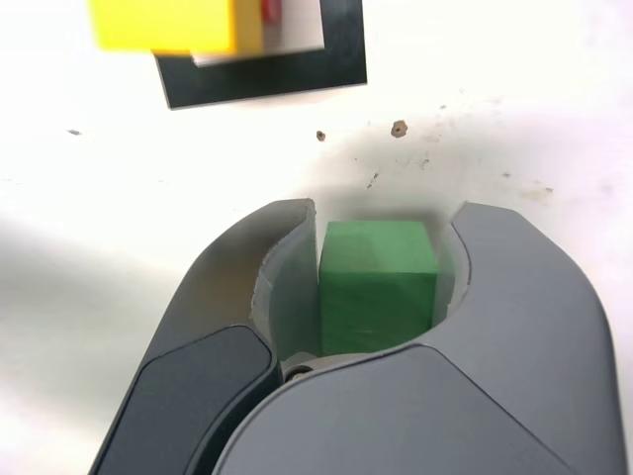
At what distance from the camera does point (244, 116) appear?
about 19.0 cm
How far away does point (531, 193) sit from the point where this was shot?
about 19.9 cm
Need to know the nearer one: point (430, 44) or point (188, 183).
point (430, 44)
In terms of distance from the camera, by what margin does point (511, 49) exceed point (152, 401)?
about 10.7 cm
